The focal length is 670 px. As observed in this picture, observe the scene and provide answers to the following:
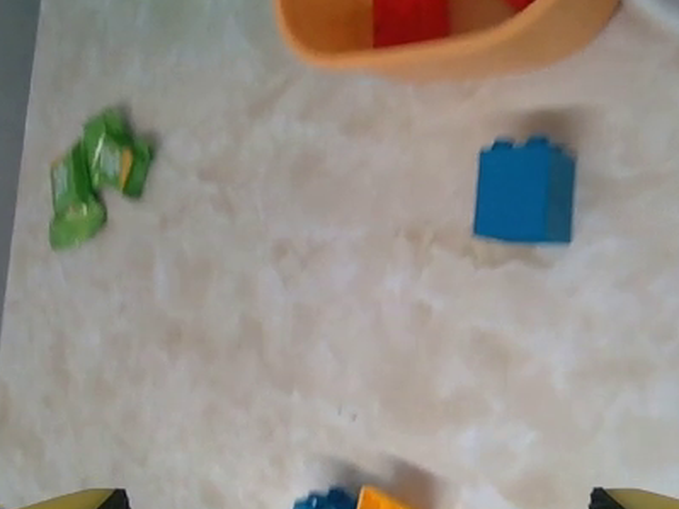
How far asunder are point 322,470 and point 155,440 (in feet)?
0.517

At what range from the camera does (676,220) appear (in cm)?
26.3

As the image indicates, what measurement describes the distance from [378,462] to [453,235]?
12.4 cm

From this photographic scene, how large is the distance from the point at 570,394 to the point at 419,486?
0.092 meters

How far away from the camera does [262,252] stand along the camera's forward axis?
1.367ft

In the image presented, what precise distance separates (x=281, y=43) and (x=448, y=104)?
136 millimetres

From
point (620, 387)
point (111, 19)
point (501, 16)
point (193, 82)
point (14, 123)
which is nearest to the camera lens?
point (620, 387)

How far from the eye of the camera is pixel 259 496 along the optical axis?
0.400 meters

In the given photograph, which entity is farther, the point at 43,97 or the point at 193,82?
the point at 43,97

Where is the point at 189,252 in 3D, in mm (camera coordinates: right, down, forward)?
(-103, -1, 464)

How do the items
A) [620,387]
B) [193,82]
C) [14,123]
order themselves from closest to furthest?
[620,387] → [193,82] → [14,123]

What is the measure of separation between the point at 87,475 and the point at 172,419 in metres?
0.120

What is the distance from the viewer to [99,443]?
0.515 meters

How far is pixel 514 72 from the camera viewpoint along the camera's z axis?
0.309m

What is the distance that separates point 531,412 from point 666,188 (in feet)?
0.365

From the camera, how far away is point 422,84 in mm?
349

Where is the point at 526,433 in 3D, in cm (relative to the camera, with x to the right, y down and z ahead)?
(8.4, 8.0, 29.5)

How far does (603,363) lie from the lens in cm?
27.6

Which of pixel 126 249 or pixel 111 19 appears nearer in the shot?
pixel 126 249

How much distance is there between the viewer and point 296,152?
0.404 metres

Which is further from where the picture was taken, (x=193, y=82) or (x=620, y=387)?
(x=193, y=82)

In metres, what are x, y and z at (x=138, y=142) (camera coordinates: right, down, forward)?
(-0.149, -0.083, 0.502)

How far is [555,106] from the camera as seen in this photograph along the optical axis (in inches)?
11.84
